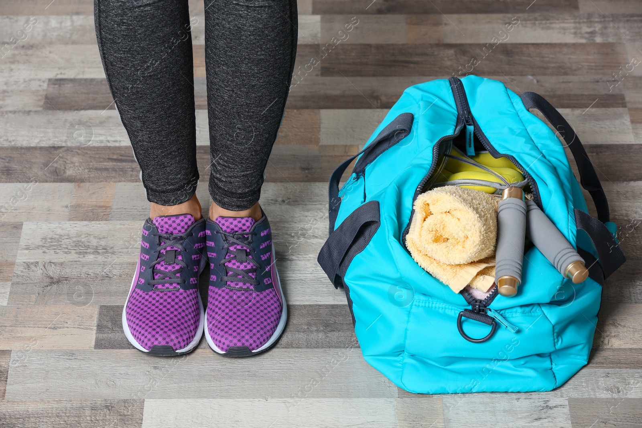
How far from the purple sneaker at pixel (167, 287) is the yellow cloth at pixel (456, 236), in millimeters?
445
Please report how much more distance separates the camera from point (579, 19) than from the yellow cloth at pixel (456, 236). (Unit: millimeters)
607
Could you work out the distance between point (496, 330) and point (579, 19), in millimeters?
876
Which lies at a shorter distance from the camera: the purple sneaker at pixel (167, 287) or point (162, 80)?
point (162, 80)
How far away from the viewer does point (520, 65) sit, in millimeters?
1403
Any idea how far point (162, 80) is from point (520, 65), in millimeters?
824
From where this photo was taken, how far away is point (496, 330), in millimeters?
919
